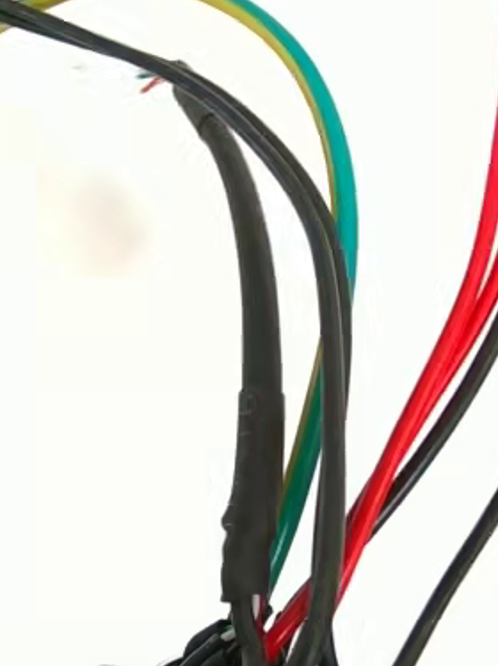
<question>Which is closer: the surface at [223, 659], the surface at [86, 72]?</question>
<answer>It looks like the surface at [223, 659] is nearer.</answer>
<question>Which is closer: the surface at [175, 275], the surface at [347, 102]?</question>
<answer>It looks like the surface at [347, 102] is nearer.</answer>
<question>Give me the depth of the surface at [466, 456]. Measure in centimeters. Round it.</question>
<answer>Maybe 33 cm.</answer>
